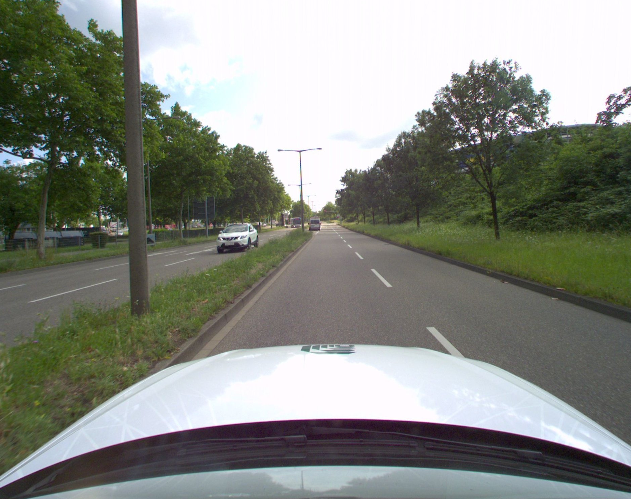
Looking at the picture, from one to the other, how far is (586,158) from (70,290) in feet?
81.2

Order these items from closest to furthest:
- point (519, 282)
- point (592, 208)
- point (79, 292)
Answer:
point (519, 282)
point (79, 292)
point (592, 208)

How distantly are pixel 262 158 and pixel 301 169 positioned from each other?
1837cm

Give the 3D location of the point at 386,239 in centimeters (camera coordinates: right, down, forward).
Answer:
(552, -82, 2521)

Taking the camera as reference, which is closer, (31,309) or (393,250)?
(31,309)

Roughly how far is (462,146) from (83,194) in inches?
898

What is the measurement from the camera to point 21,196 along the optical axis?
3342cm

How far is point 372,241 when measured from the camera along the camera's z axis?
83.1 ft

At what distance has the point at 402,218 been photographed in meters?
50.3

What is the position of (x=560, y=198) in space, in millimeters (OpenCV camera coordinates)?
(14223, -2911, 18493)

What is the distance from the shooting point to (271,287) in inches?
312

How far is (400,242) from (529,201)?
27.5 feet

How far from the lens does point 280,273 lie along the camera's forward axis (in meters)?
10.2

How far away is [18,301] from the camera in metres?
7.84

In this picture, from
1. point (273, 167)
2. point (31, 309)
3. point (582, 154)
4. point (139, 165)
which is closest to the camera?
point (31, 309)

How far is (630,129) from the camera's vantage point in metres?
16.1

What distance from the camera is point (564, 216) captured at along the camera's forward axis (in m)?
16.4

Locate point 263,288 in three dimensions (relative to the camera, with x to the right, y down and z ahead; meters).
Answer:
(-1.23, 0.89, 7.88)

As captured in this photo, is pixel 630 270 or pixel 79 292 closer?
pixel 630 270

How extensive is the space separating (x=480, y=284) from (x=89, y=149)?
18.2 m

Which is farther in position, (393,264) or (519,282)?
(393,264)

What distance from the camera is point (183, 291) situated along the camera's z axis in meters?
5.70

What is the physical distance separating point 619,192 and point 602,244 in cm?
668
